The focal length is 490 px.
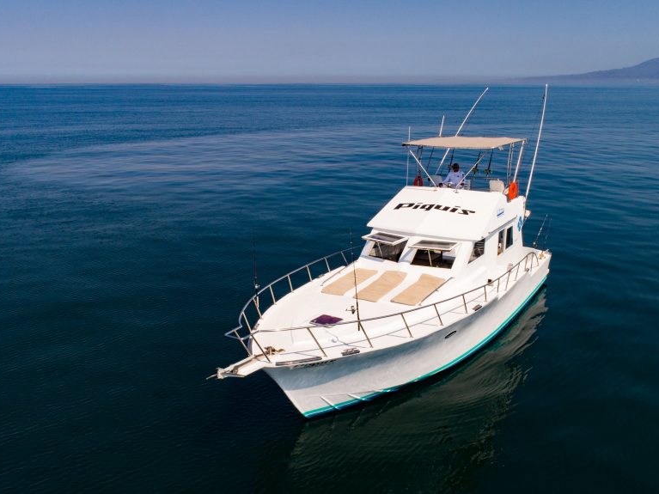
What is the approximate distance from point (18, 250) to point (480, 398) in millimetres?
23616

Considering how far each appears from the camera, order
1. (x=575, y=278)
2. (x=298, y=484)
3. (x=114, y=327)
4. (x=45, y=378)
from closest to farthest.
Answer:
(x=298, y=484)
(x=45, y=378)
(x=114, y=327)
(x=575, y=278)

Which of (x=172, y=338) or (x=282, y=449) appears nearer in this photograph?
(x=282, y=449)

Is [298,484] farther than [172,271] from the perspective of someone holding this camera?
No

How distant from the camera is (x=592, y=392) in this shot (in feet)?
49.1

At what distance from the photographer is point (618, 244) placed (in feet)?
86.6

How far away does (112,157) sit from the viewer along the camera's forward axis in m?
51.7

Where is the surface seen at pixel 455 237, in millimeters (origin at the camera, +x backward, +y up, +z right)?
(-16959, 327, 4320)

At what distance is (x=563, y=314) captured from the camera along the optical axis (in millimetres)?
19584

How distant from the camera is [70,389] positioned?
14.7 m

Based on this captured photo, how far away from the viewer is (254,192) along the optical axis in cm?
3732

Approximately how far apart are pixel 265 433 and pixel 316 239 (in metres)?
15.3

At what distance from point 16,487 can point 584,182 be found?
4068 cm

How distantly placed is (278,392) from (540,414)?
757cm

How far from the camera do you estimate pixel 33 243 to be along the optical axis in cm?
2623

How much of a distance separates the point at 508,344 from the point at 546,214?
1711cm

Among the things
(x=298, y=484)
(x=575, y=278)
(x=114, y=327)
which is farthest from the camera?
(x=575, y=278)

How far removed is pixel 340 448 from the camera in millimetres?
12768

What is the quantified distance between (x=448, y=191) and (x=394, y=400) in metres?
8.51

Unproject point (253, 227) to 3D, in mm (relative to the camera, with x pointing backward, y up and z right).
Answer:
(-29436, 1191, -4599)

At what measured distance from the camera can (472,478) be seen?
1192cm

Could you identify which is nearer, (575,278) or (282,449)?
(282,449)

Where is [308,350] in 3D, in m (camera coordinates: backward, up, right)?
(-12.94, -2.71, -0.55)
